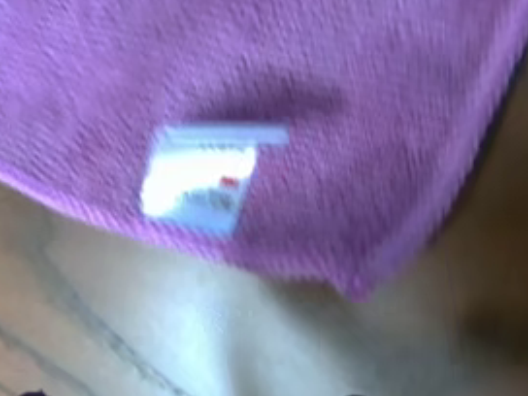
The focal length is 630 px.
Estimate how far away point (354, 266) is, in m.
0.115
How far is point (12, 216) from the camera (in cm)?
15.9
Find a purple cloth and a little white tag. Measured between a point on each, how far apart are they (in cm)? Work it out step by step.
Purple cloth: at (16, 12), depth ~ 14.3 cm
Little white tag: at (202, 165), depth ~ 12.4 cm
Gap across the image ~ 5.6 cm
Depth gap = 14.3 - 12.4 = 1.9 cm
Total distance = sqrt(gap across the image**2 + depth gap**2) = sqrt(5.6**2 + 1.9**2) = 5.9 cm
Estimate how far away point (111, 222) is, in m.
0.133
